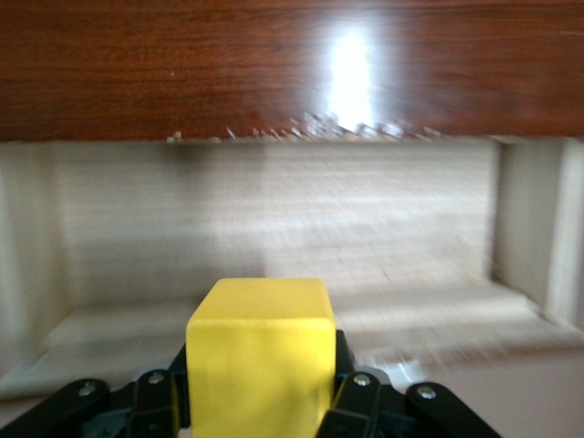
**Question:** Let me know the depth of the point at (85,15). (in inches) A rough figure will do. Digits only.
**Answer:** 6

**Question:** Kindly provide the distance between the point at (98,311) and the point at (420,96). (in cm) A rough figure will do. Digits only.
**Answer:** 24

